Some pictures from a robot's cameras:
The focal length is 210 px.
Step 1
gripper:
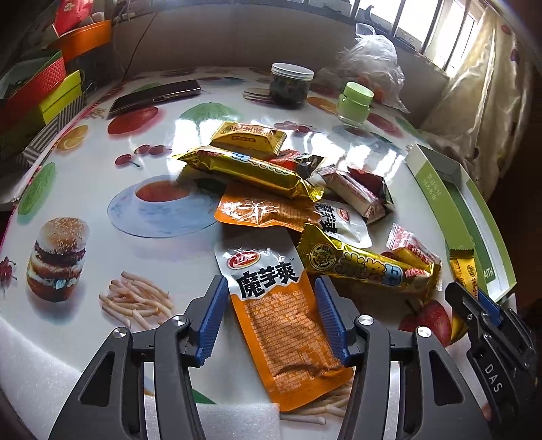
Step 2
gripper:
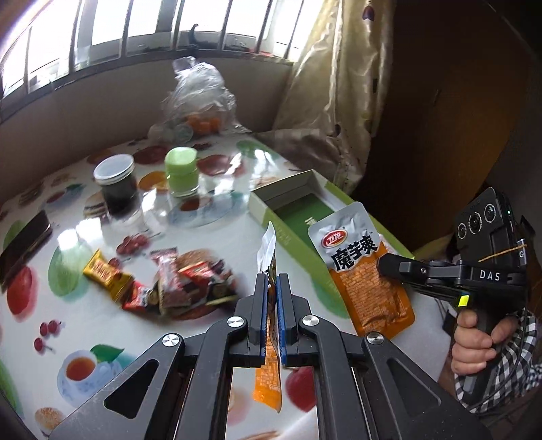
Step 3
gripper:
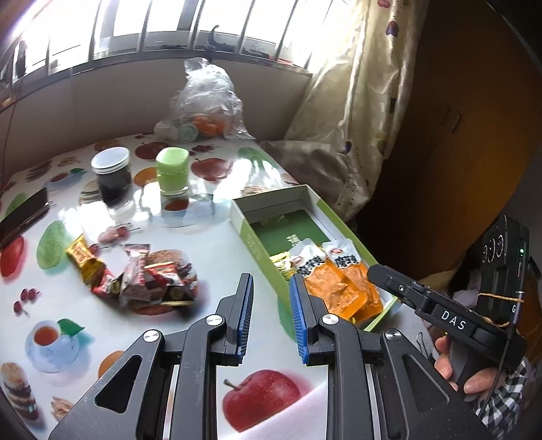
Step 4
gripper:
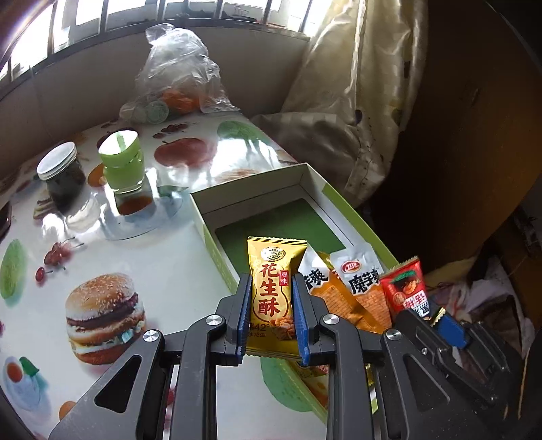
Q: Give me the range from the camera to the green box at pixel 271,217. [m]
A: 0.227 metres
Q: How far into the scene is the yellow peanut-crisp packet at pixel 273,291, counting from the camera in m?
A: 0.107 metres
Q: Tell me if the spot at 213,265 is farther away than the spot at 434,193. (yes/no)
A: no
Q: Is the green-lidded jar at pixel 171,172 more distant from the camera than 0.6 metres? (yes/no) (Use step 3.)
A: no
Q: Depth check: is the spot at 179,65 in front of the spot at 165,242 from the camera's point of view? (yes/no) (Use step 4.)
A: no
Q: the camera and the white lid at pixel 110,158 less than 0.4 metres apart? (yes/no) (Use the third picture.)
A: yes
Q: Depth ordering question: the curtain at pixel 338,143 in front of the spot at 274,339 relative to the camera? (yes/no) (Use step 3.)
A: no
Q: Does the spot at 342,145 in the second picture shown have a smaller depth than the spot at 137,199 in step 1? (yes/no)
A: no
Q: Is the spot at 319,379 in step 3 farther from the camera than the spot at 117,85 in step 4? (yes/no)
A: no
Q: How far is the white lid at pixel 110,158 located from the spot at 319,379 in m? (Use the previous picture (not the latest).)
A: 0.421 metres
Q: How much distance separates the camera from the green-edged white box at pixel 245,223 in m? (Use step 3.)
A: 0.263 metres
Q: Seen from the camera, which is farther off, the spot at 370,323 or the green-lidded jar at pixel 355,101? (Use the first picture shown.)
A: the green-lidded jar at pixel 355,101
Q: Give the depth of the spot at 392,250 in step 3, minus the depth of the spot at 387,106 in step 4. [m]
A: 0.458 metres
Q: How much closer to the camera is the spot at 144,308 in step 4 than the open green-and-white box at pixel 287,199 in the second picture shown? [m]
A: 0.204 metres
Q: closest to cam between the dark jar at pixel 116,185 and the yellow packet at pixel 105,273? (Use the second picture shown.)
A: the yellow packet
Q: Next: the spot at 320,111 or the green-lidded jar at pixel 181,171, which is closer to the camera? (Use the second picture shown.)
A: the green-lidded jar at pixel 181,171
